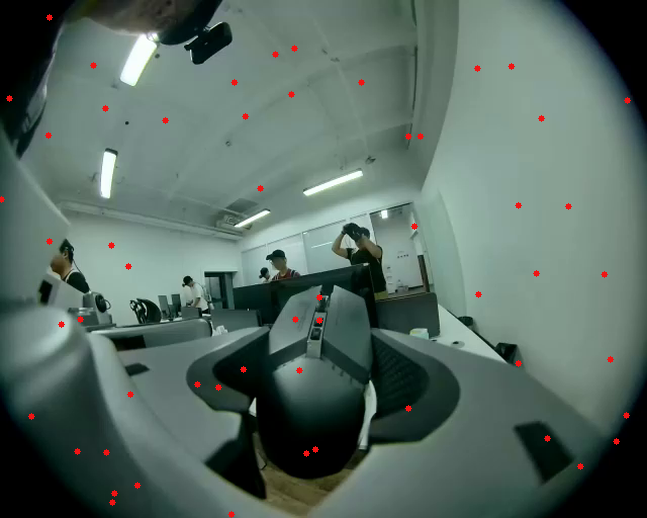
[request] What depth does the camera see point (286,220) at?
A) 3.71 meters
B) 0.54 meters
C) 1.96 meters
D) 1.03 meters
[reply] A) 3.71 meters
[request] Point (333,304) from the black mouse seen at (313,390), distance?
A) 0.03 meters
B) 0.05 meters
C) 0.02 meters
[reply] B) 0.05 meters
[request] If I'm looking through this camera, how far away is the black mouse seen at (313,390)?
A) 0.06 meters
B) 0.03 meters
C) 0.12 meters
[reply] A) 0.06 meters
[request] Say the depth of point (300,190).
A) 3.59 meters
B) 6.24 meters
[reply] A) 3.59 meters
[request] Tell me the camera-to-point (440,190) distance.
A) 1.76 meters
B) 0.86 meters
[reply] A) 1.76 meters
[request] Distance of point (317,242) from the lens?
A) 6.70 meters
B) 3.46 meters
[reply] B) 3.46 meters
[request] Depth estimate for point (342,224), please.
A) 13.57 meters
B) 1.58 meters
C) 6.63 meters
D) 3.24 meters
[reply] D) 3.24 meters
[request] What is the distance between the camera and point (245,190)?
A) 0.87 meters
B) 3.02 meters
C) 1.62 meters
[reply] B) 3.02 meters
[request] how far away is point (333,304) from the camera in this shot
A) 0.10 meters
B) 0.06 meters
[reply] A) 0.10 meters
